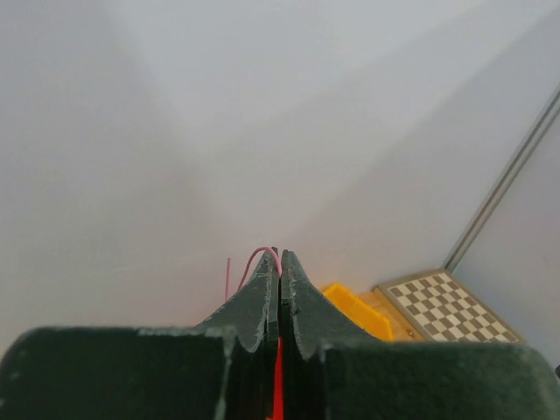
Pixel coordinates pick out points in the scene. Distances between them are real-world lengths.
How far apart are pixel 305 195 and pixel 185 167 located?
22.4cm

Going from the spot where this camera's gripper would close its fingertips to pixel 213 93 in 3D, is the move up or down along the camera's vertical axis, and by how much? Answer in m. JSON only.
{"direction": "up", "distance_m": 0.156}

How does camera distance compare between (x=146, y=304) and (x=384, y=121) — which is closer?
(x=146, y=304)

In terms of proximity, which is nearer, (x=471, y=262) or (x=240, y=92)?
(x=240, y=92)

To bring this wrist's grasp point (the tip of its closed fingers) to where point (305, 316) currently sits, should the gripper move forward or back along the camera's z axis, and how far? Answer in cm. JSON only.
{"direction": "back", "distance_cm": 6.7}

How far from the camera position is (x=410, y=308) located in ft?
3.056

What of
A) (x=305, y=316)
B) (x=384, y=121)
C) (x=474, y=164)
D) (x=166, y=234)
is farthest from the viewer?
(x=474, y=164)

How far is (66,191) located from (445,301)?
92.3 centimetres

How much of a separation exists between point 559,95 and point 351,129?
63.3 centimetres

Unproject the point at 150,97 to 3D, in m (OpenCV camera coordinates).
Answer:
(-0.139, -0.121, 0.409)

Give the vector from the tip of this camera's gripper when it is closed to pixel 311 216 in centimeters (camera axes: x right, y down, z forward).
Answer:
(5.7, -0.7, 52.6)

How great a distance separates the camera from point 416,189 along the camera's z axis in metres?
0.812

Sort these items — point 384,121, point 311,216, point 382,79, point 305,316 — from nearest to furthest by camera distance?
point 305,316 < point 382,79 < point 384,121 < point 311,216

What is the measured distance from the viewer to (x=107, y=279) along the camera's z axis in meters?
0.515

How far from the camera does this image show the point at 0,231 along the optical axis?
40.4cm

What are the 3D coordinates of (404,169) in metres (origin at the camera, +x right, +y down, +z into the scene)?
(0.247, -0.080, 0.746)

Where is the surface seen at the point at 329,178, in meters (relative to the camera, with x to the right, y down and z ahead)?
(0.083, -0.054, 0.639)

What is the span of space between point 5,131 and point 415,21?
53.0 cm

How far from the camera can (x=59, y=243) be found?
0.448 metres

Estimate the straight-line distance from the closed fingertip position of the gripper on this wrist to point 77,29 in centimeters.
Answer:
32.0

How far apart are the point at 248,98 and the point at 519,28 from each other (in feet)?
1.806

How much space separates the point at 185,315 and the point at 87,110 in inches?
15.15

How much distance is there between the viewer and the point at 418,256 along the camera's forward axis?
1023 mm

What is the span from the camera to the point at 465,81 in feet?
2.250

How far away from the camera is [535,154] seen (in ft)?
3.098

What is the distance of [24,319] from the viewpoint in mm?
481
